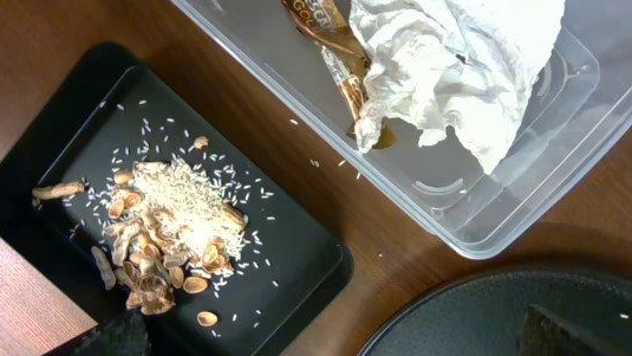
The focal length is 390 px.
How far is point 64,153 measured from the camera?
351mm

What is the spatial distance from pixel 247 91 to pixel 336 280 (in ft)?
0.581

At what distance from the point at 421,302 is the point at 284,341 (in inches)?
4.76

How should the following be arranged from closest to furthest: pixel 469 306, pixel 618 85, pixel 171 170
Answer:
1. pixel 618 85
2. pixel 469 306
3. pixel 171 170

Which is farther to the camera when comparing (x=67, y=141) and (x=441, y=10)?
(x=67, y=141)

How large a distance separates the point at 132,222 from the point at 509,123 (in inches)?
12.80

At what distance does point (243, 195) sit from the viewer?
1.104 ft

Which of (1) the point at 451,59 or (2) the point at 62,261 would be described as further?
(2) the point at 62,261

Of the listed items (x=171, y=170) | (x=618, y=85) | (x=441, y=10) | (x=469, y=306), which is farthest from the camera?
(x=171, y=170)

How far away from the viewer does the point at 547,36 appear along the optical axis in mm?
277

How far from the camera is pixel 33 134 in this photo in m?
0.319

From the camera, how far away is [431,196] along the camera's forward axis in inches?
12.46

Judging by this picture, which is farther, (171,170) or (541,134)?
(171,170)

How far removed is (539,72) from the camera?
0.993 ft

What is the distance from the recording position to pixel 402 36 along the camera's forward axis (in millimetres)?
289

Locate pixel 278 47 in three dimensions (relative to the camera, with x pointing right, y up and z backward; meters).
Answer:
(-0.031, 0.108, -0.327)

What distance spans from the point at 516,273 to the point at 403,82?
18.5 centimetres

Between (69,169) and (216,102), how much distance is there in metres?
0.147

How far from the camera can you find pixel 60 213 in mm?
354

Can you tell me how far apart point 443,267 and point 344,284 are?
0.091 m

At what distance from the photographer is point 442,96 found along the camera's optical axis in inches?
11.61

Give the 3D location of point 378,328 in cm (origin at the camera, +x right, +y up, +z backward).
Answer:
(5.5, -13.1, -32.7)

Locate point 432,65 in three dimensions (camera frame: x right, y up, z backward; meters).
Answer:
(0.086, 0.082, -0.281)
